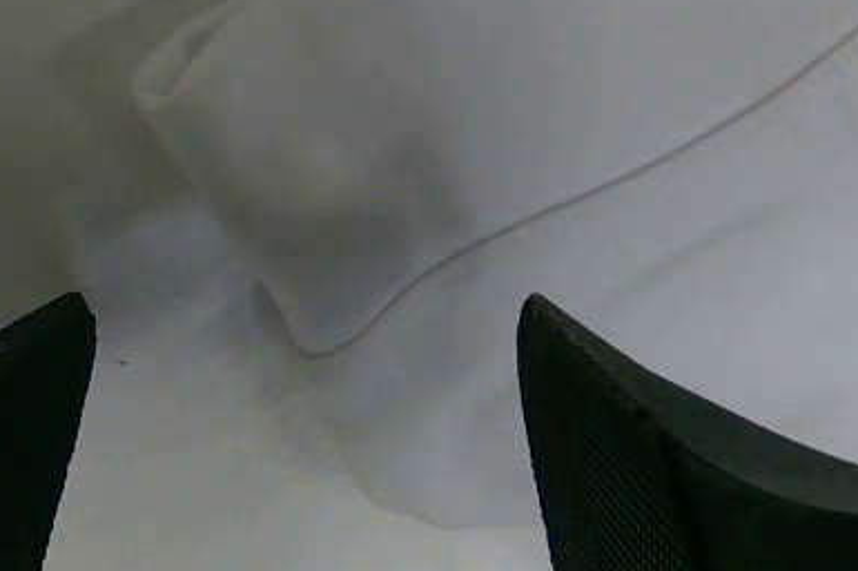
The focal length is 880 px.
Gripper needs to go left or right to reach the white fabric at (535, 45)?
right
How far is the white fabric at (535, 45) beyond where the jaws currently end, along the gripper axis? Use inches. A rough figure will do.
about 2 in
